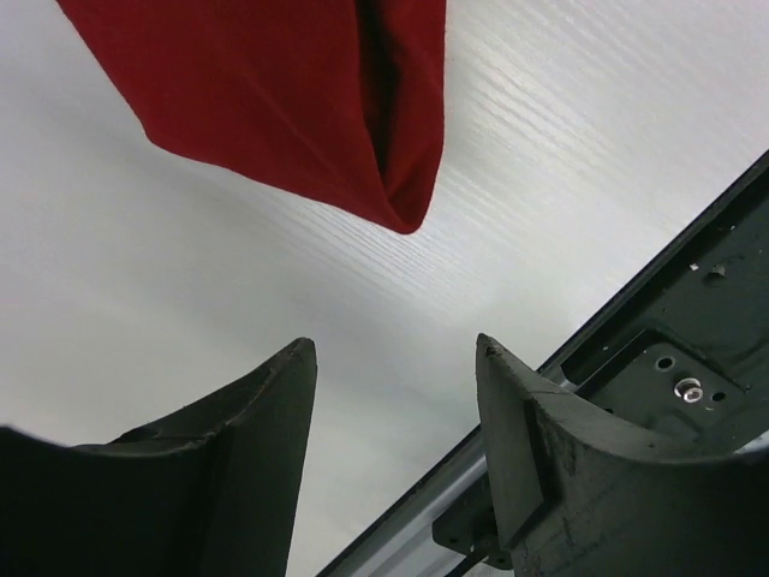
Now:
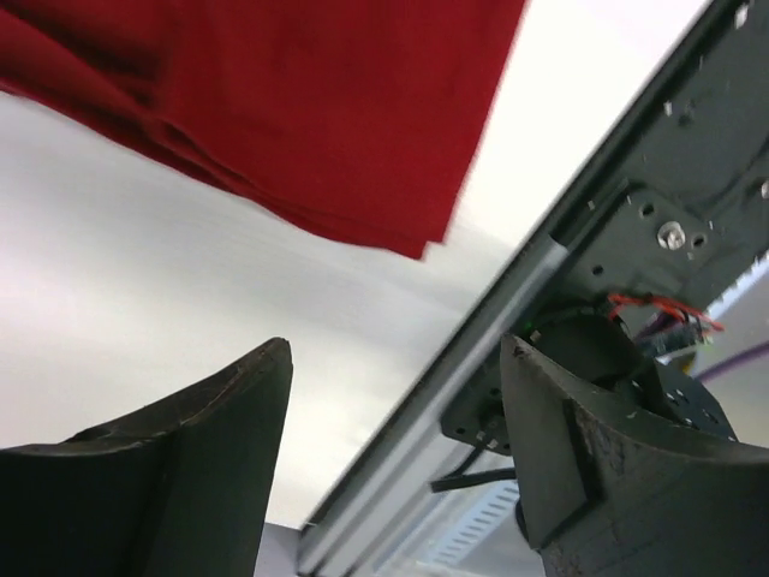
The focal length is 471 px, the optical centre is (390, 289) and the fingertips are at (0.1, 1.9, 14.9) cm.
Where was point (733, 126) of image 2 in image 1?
[764, 290]
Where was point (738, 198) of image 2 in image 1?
[767, 358]
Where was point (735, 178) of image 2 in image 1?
[764, 340]
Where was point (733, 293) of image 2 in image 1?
[756, 444]
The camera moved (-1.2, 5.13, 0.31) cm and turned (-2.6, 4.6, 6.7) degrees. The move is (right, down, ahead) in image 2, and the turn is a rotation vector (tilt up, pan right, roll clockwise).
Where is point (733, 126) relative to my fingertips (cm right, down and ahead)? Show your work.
Match in image 1: (764, 290)
Lens distortion: small
Corrected for the turn = (764, 290) rotated by (2.6, -4.6, -6.7) degrees = (703, 230)
Parallax in y = 230 − 126 = 104 px
Pixels from centre = 230 − 289 = -59 px
Depth = (focal length × move down − pixels from centre × move ahead) / parallax = (471 × 5.13 − (-59) × 0.31) / 104 = (2416.23 − (-18.29)) / 104 = 2434.52 / 104 = 23.4 cm
Right of the camera ≈ 17.3 cm
Down from the camera ≈ -8.2 cm
From the fingertips = (right, down, depth) − fingertips = (17.3, -8.2, 23.4) − (0.1, 1.9, 14.9) = (17.2, -10.1, 8.5) cm
If I closed now, would that point be between the fingertips? no
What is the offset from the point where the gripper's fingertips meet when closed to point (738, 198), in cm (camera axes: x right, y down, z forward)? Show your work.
Match in image 1: (767, 358)
Lens distortion: small
Corrected for the turn = (767, 358) rotated by (2.6, -4.6, -6.7) degrees = (711, 293)
Parallax in y = 293 − 198 = 95 px
Pixels from centre = 293 − 289 = 4 px
Depth = (focal length × move down − pixels from centre × move ahead) / parallax = (471 × 5.13 − 4 × 0.31) / 95 = (2416.23 − 1.24) / 95 = 2414.99 / 95 = 25.4 cm
Right of the camera ≈ 19.0 cm
Down from the camera ≈ -5.0 cm
From the fingertips = (right, down, depth) − fingertips = (19.0, -5.0, 25.4) − (0.1, 1.9, 14.9) = (18.9, -6.9, 10.5) cm
If I closed now, would that point be between the fingertips? no
